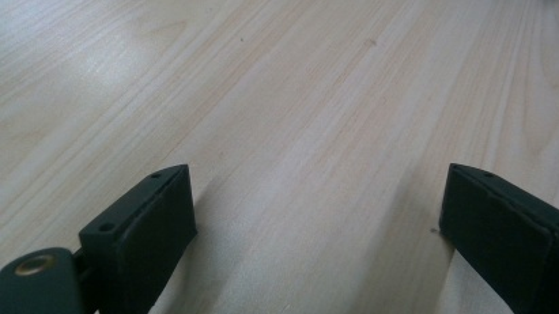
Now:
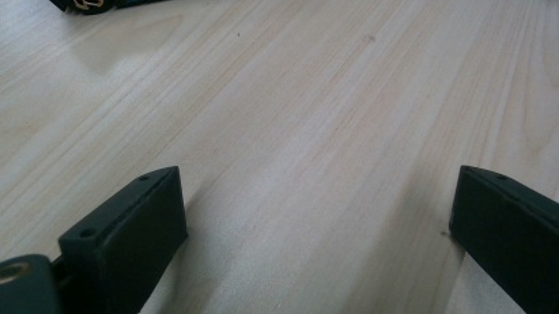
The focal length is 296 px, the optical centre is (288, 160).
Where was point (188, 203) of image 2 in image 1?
[196, 205]
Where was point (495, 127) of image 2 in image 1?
[496, 128]
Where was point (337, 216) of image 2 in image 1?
[344, 218]
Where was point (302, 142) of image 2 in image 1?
[307, 144]
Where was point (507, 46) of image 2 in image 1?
[506, 49]
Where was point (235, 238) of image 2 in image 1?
[243, 240]
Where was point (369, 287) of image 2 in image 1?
[376, 287]
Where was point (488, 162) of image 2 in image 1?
[490, 163]
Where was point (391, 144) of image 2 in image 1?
[394, 146]
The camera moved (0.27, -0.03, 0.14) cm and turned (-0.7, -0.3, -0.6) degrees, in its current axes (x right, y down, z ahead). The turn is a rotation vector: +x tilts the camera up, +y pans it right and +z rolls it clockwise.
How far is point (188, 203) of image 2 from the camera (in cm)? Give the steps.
Same point in image 1: (196, 205)
Lens distortion: small
With the camera's turn undone = (196, 205) rotated by (0.7, 0.3, 0.6) degrees = (197, 200)
Shift in x = 197 - 188 = 9 px, too small to triangulate
Depth ≈ 10.2 cm
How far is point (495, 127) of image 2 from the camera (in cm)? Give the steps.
Same point in image 1: (496, 128)
Lens distortion: small
With the camera's turn undone = (496, 128) rotated by (0.7, 0.3, 0.6) degrees = (499, 126)
Shift in x = 499 - 495 = 4 px, too small to triangulate
Depth ≈ 11.8 cm
